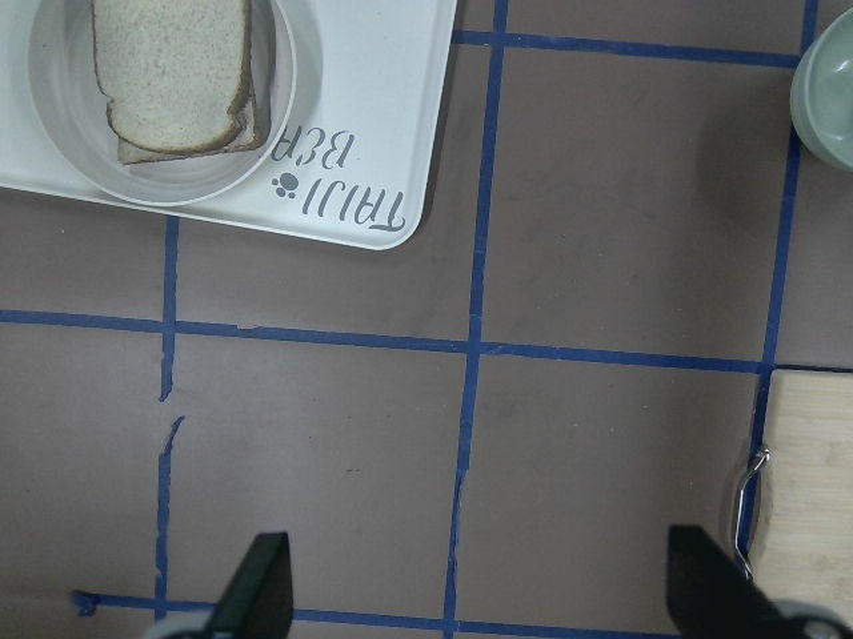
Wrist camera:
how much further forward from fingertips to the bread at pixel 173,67 29.8 cm
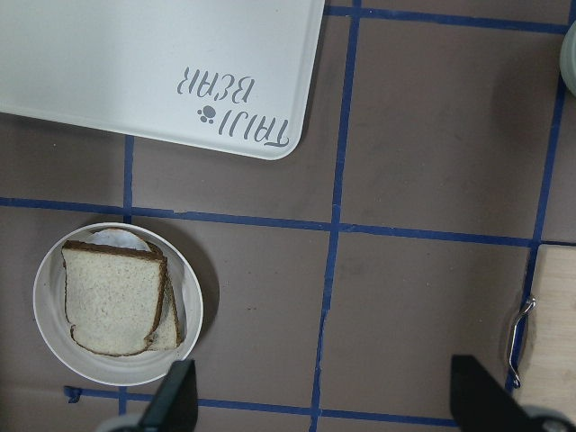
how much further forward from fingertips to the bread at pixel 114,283 29.8 cm
